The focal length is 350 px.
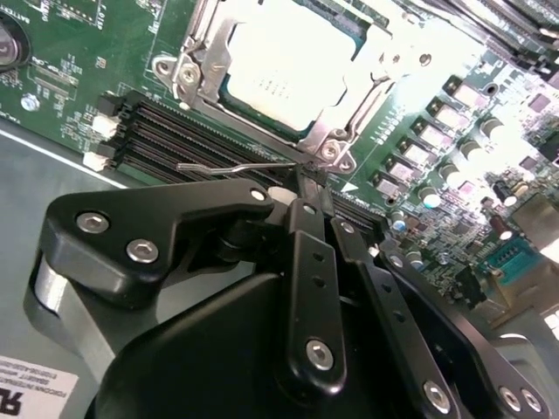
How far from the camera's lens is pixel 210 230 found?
100 mm

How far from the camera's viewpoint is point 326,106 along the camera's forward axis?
0.15m

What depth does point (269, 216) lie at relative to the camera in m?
0.11

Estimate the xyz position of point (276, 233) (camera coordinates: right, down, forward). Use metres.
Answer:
(-0.001, 0.008, 0.111)

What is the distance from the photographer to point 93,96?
0.522ft

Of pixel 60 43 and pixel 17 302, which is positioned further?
pixel 60 43

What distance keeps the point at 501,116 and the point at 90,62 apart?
18.2cm

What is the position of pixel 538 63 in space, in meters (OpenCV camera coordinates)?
(0.095, -0.053, 0.126)

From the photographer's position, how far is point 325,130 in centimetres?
15.3

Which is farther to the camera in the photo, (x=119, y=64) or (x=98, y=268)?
(x=119, y=64)

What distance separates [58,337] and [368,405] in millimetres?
68

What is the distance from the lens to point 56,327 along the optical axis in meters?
0.07

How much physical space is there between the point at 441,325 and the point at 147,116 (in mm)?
144

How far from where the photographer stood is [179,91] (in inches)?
5.93

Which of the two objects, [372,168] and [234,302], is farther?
[372,168]

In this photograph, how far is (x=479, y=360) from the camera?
8.5 cm

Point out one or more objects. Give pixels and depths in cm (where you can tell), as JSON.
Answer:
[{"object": "thin wire lever", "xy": [234, 169]}, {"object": "chip", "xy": [285, 57], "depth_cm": 13.5}, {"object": "green circuit board", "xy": [79, 53], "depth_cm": 14.8}, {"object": "cover", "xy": [209, 47], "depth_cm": 13.7}, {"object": "socket", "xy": [327, 143], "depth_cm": 15.6}]
